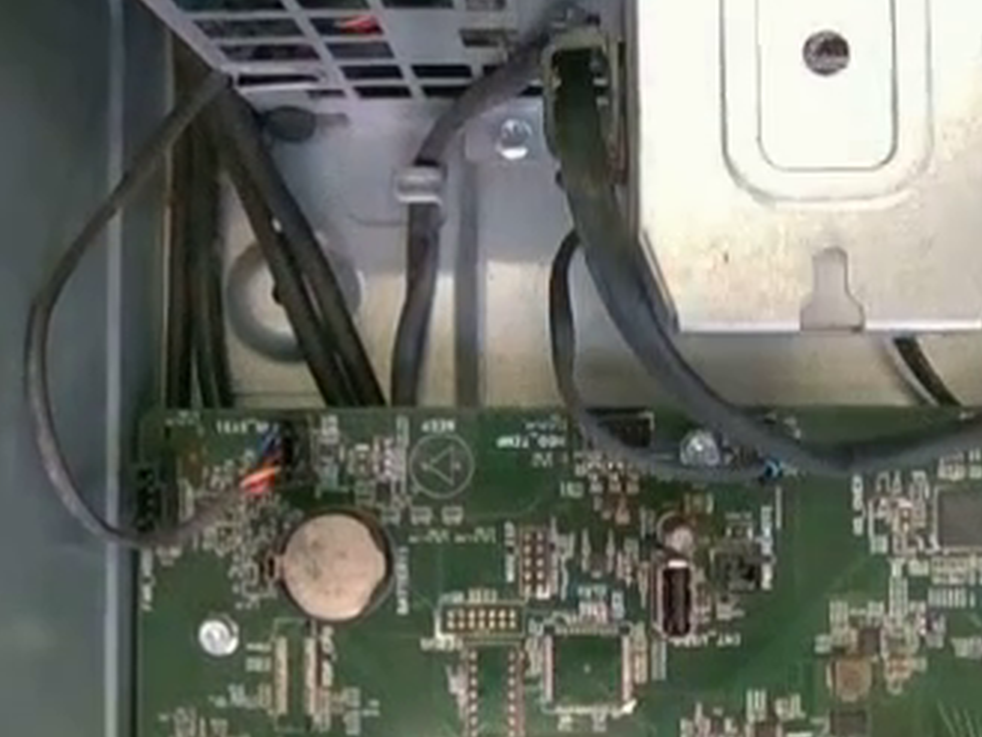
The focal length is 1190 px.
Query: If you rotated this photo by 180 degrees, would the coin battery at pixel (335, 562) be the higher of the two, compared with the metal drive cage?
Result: yes
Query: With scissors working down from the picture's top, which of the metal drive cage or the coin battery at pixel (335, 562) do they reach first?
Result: the metal drive cage
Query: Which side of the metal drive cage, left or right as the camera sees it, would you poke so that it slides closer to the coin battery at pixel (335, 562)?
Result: right
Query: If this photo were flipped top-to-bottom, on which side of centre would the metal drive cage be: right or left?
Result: right
